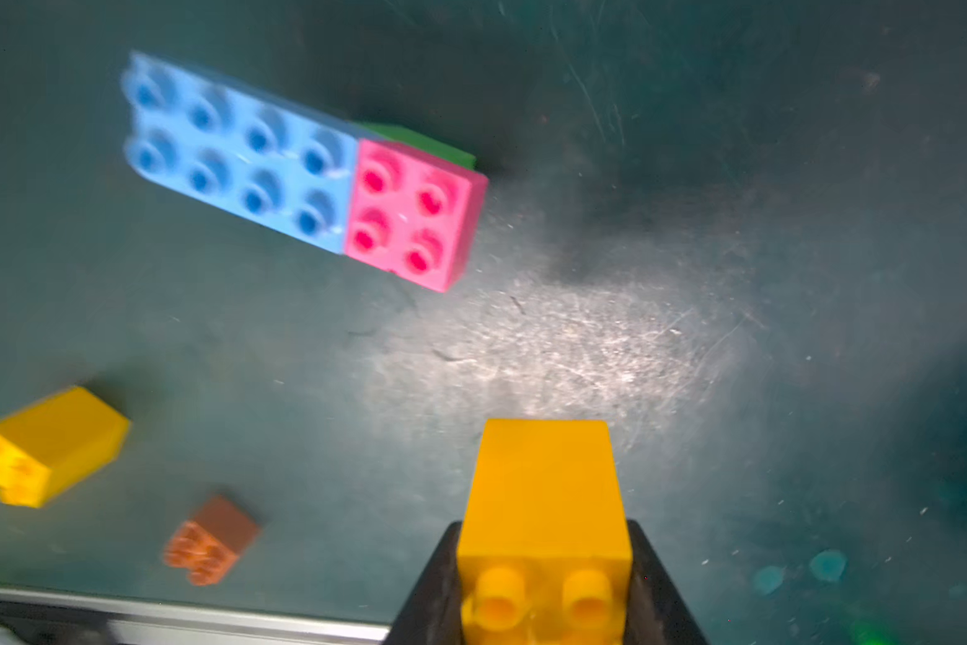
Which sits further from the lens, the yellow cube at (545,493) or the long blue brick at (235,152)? The long blue brick is farther.
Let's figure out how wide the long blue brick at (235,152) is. About 3.3 centimeters.
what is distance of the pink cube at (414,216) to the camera Maybe 11.6 centimeters.
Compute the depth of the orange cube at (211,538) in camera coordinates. It's roughly 23.1 centimeters from the lens.
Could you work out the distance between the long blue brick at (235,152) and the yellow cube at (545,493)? It comes to 11.8 centimeters.
